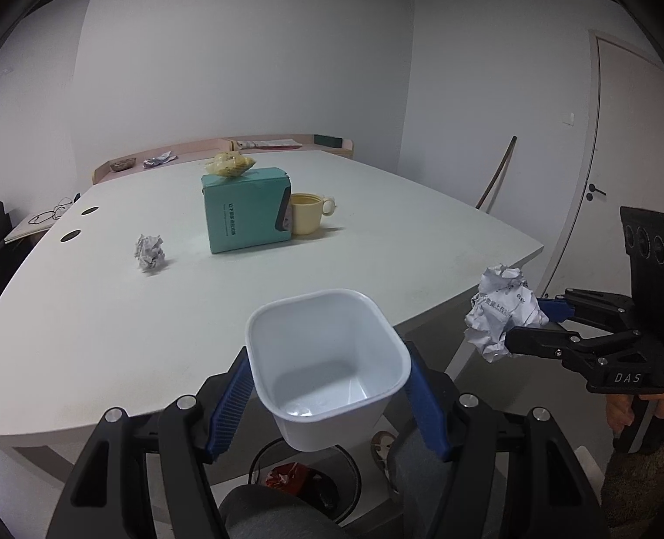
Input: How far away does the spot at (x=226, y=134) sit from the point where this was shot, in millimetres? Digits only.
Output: 1514
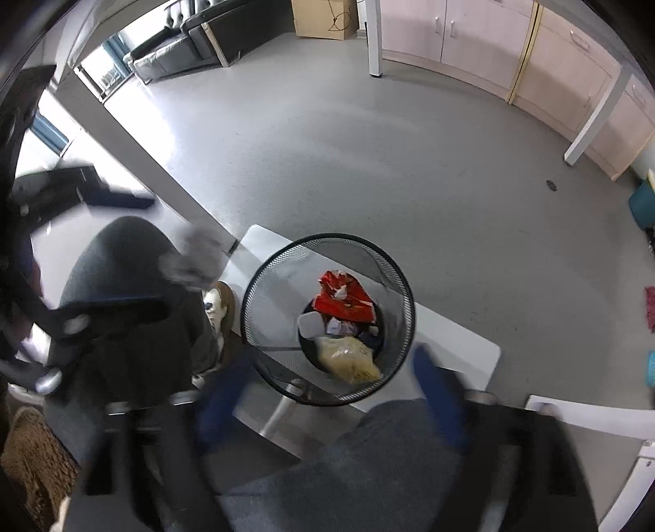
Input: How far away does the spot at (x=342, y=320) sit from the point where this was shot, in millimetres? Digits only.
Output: 561
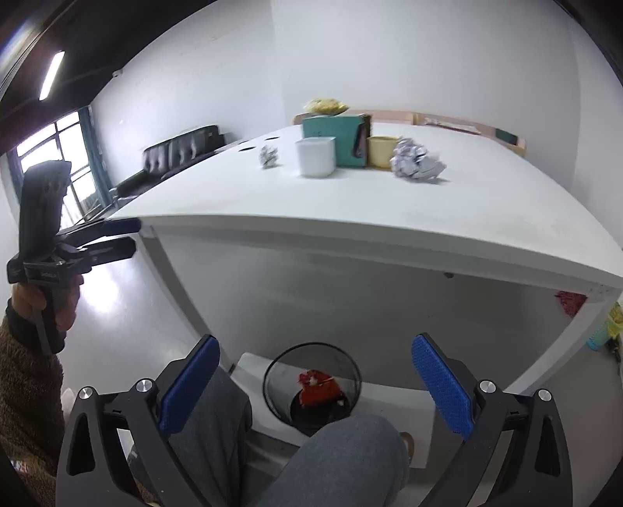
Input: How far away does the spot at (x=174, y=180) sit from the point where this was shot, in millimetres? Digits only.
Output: 538
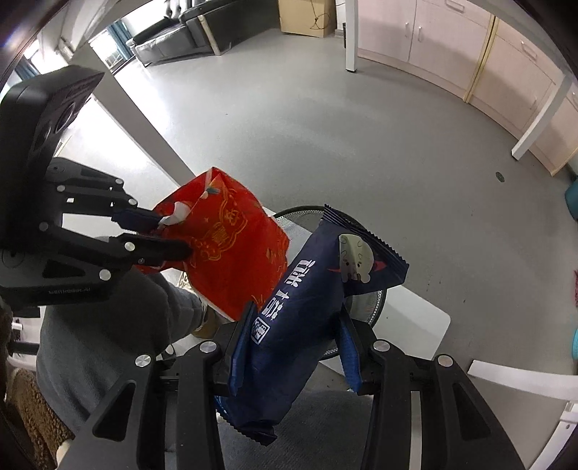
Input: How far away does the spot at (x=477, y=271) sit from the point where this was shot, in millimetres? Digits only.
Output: 556
